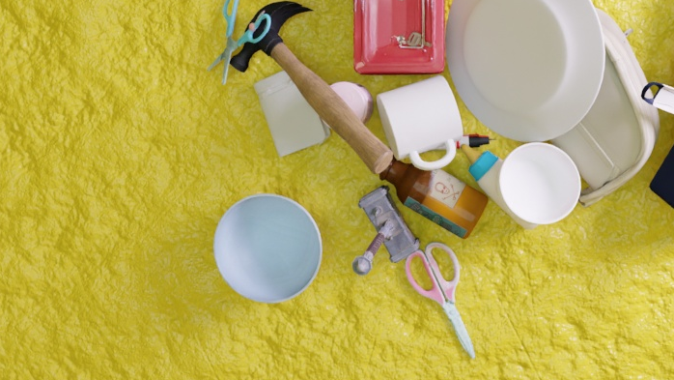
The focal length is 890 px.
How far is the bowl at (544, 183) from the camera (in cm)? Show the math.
Edges: (497, 180), (581, 180)
Actual size across the view: about 10.8 cm
Apparent size = 581 - 497 = 84 px
Depth = focal length * actual size / apparent size = 890 * 10.8 / 84 = 114.4 cm
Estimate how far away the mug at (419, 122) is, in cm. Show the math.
Edges: (410, 83), (436, 168)
Actual size across the view: about 11.7 cm
Apparent size = sqrt((436 - 410)^2 + (168 - 83)^2) = 89 px
Depth = focal length * actual size / apparent size = 890 * 11.7 / 89 = 117.0 cm
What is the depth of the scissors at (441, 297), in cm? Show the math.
Edges: (404, 265), (474, 352)
Actual size across the view: about 15.5 cm
Apparent size = sqrt((474 - 404)^2 + (352 - 265)^2) = 112 px
Depth = focal length * actual size / apparent size = 890 * 15.5 / 112 = 123.2 cm
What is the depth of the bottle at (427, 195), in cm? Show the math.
Edges: (388, 166), (479, 219)
Actual size across the view: about 14.2 cm
Apparent size = sqrt((479 - 388)^2 + (219 - 166)^2) = 105 px
Depth = focal length * actual size / apparent size = 890 * 14.2 / 105 = 120.4 cm
